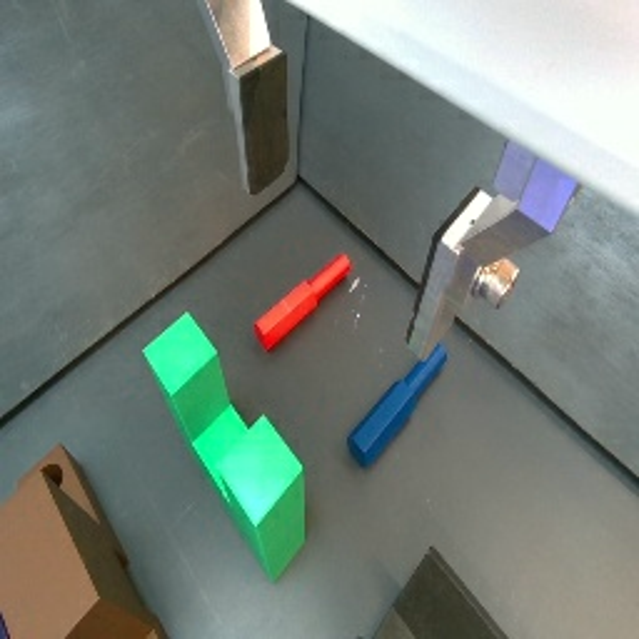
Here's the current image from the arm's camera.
Has point (415, 160) got more than 0.85 m of space between it and the camera?
Options: No | Yes
No

If I drew a straight line from point (258, 263) to point (567, 610), how long would it be?
Options: 0.312 m | 0.129 m | 0.201 m
0.312 m

I want to know how far point (610, 288) is from the camera.
Options: 0.282 m | 0.140 m
0.282 m

Give me the range from the camera to point (258, 263).
Options: 0.383 m | 0.245 m
0.383 m

0.5 m — is point (567, 610) closer than that to the camera?
Options: Yes | No
Yes

